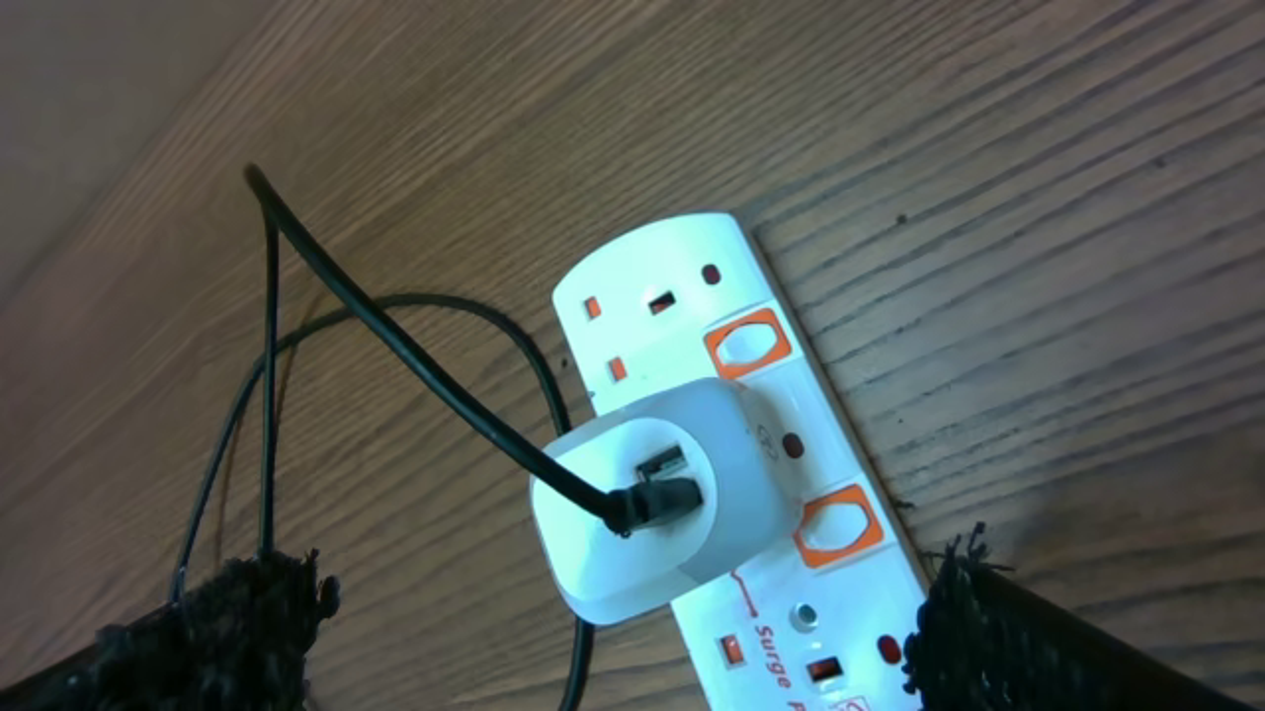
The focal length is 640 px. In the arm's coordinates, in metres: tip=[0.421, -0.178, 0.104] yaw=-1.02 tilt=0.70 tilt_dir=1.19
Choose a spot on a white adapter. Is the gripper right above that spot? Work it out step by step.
White adapter: at (740, 502)
Where the gripper would land: (739, 533)
Gap right in the picture ~ 0.000 m
Gap up in the picture ~ 0.007 m
Picture right, in the arm's axes = (cos(yaw), sin(yaw)) = (cos(-1.02), sin(-1.02)) = (0.523, -0.852)
Picture up, in the arm's axes = (-sin(yaw), cos(yaw)) = (0.852, 0.523)
Move = gap right * picture right + gap up * picture up = 0.000 * (0.523, -0.852) + 0.007 * (0.852, 0.523) = (0.006, 0.004) m
New position = tip + move = (0.421, -0.178) + (0.006, 0.004) = (0.427, -0.174) m
Distance to move = sqrt(0.006**2 + 0.004**2) = 0.007 m
Lined up (within 0.02 m)? 0.007 < 0.02, so yes
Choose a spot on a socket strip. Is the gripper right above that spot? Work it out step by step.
Socket strip: at (633, 279)
Where the gripper would land: (739, 533)
Gap right in the picture ~ -0.043 m
Gap up in the picture ~ 0.070 m
Picture right, in the arm's axes = (cos(yaw), sin(yaw)) = (cos(-1.02), sin(-1.02)) = (0.523, -0.852)
Picture up, in the arm's axes = (-sin(yaw), cos(yaw)) = (0.852, 0.523)
Move = gap right * picture right + gap up * picture up = -0.043 * (0.523, -0.852) + 0.070 * (0.852, 0.523) = (0.037, 0.073) m
New position = tip + move = (0.421, -0.178) + (0.037, 0.073) = (0.458, -0.105) m
Distance to move = sqrt(0.037**2 + 0.073**2) = 0.082 m
Lined up (within 0.02 m)? 0.082 >= 0.02, so no
